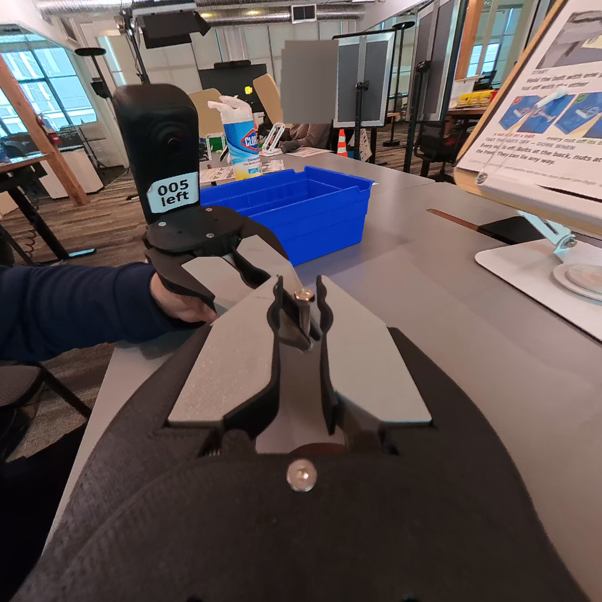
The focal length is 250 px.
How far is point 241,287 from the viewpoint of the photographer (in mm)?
161

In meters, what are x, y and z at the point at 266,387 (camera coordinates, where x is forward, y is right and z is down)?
(0.072, -0.010, 0.025)

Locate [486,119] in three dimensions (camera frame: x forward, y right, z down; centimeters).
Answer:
(30.9, 22.6, -22.2)

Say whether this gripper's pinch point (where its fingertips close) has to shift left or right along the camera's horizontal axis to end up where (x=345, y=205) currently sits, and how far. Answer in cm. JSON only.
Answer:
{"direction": "right", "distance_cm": 6.7}

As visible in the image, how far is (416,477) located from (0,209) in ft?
20.702

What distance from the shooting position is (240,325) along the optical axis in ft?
0.313

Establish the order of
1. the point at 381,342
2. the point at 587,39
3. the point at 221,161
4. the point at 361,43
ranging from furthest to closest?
the point at 221,161
the point at 361,43
the point at 587,39
the point at 381,342

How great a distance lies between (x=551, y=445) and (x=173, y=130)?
33.1cm

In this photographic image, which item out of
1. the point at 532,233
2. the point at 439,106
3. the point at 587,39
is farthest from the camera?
the point at 439,106

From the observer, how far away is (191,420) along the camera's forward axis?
63mm

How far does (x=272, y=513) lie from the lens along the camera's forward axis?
0.045 m

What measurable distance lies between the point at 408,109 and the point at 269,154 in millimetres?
740

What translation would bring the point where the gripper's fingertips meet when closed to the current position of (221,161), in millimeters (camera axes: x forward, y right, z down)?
(1259, -442, -764)

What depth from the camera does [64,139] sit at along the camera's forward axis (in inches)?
194.04

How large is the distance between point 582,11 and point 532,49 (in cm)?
3.8

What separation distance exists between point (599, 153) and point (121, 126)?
0.360 metres

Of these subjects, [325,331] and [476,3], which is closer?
[325,331]

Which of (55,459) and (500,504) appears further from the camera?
(55,459)

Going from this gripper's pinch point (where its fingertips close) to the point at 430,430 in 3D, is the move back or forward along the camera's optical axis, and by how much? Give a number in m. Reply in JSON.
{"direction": "back", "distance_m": 0.091}

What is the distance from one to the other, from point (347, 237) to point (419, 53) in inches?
36.97

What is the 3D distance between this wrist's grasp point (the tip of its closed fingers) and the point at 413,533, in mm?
124

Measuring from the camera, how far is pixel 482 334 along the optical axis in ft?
0.859

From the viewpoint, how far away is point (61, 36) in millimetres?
4639

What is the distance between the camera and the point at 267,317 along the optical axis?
10.0 centimetres

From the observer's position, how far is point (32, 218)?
217.6cm

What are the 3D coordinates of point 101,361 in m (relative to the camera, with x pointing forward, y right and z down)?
(1.334, -1.054, 0.319)

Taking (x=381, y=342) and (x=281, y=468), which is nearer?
(x=281, y=468)
